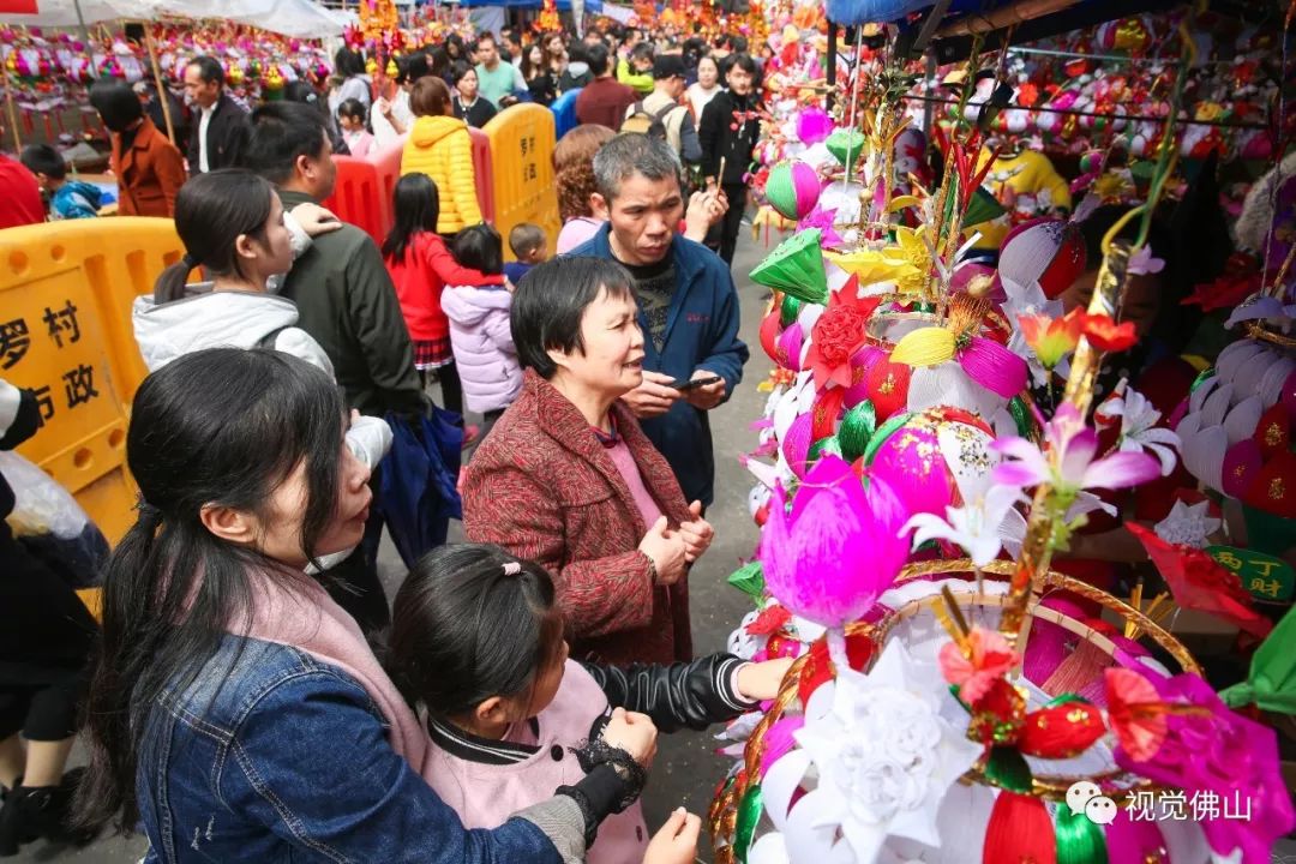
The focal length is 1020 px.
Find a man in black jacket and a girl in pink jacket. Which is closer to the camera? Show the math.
Man in black jacket: pixel (341, 309), depth ~ 212.0 cm
Girl in pink jacket: pixel (483, 327), depth ~ 306.8 cm
Comparison: 212.0 < 306.8
Closer: man in black jacket
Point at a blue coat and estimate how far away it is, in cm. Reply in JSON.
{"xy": [689, 353], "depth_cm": 208.3}
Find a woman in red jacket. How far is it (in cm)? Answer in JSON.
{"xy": [588, 472], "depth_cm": 151.8}
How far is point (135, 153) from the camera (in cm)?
378.9
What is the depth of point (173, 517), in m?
1.126
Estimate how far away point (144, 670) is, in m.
1.114
